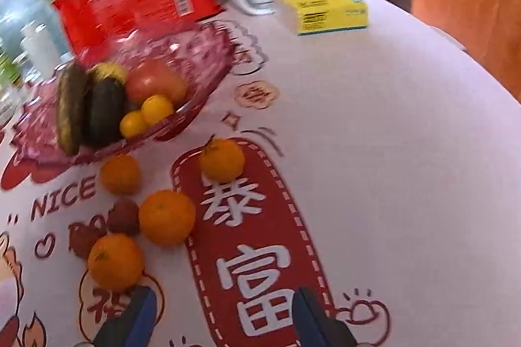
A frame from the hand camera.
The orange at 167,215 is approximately 44 mm in width.
